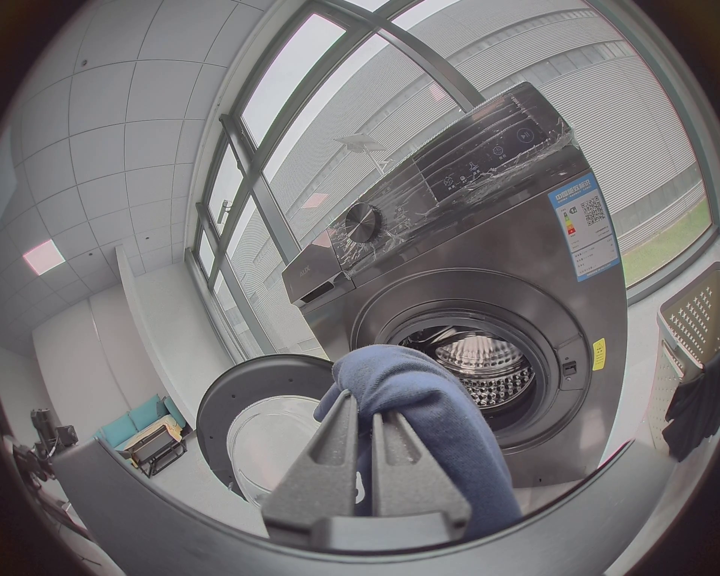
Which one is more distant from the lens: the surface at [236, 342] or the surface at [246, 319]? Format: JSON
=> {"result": "surface at [236, 342]"}
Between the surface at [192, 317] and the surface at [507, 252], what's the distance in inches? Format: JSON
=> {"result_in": 166.7}
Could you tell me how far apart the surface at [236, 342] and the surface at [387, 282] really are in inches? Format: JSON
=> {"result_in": 148.6}
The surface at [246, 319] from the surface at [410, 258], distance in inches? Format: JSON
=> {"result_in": 107.3}
